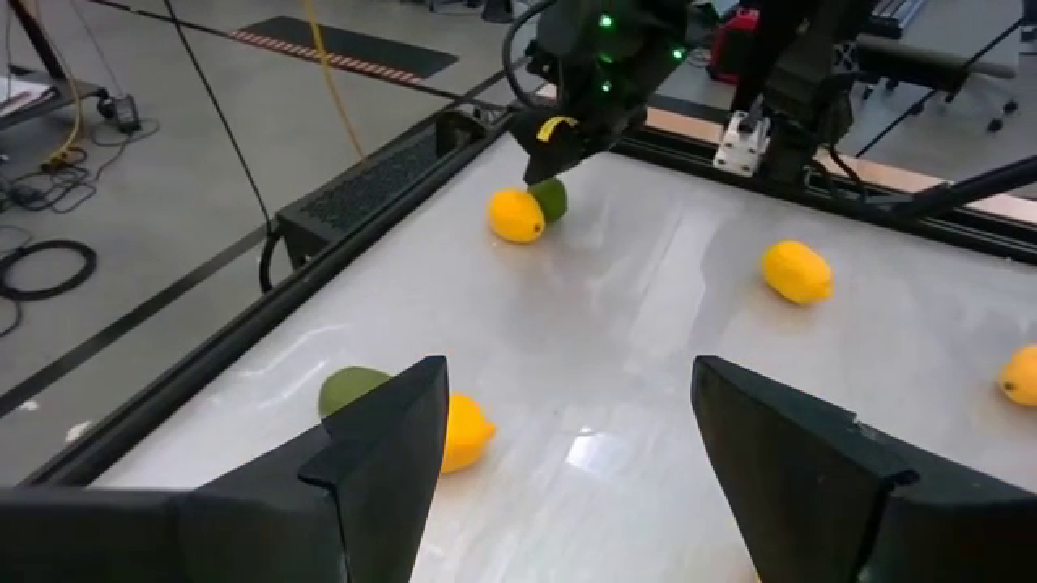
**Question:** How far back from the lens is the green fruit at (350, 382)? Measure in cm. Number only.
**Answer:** 35.7

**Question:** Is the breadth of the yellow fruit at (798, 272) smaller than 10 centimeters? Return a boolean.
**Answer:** true

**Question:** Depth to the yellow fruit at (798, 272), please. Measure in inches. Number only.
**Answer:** 19.0

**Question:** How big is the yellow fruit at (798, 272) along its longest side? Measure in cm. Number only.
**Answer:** 6.8

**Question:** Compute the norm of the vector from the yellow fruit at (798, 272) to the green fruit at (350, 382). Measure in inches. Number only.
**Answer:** 15.8

